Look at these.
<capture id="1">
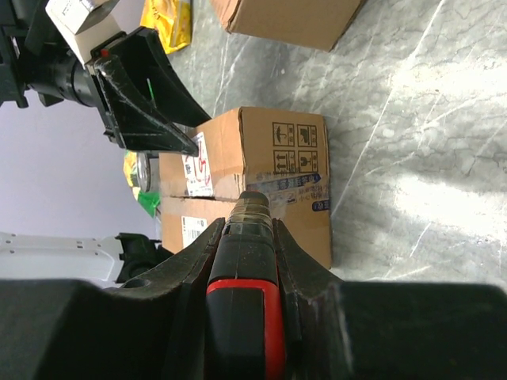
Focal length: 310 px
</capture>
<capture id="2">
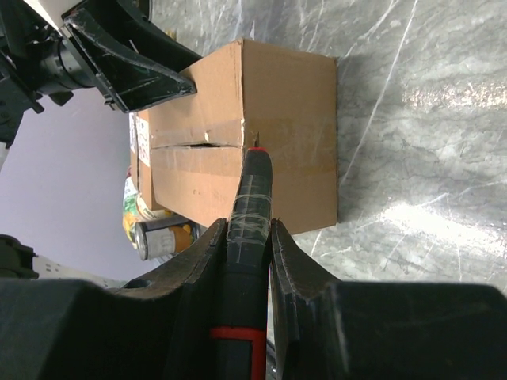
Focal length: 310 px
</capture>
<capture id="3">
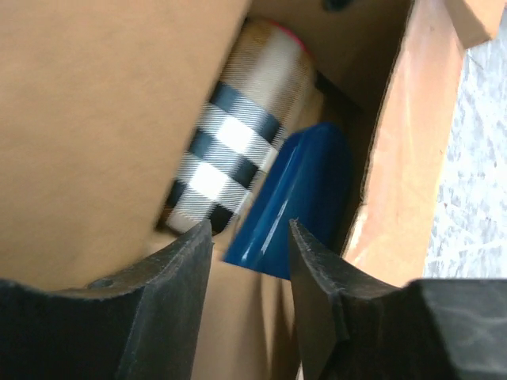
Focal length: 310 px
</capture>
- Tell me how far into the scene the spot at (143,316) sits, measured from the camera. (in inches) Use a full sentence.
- The camera is separated from the spot at (143,316) by 2.7 inches.
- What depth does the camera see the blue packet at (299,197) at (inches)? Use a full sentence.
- The camera depth at the blue packet at (299,197) is 8.5 inches.
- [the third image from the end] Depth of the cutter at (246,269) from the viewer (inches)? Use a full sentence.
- The z-distance from the camera to the cutter at (246,269) is 3.3 inches.
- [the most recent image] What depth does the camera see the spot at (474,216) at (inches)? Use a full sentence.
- Relative to the camera, the spot at (474,216) sits at a depth of 17.6 inches.
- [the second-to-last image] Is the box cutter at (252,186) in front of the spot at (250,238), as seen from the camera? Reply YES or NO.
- NO
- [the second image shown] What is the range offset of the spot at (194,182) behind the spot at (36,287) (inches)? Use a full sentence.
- Depth-wise, the spot at (194,182) exceeds the spot at (36,287) by 11.8 inches.
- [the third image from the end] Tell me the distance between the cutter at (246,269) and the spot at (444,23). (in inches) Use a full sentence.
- The distance of the cutter at (246,269) from the spot at (444,23) is about 8.2 inches.
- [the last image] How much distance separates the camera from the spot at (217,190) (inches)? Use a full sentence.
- The distance between the lens and the spot at (217,190) is 7.5 inches.
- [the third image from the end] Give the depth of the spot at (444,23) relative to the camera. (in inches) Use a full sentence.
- Seen from the camera, the spot at (444,23) lies at a depth of 7.7 inches.
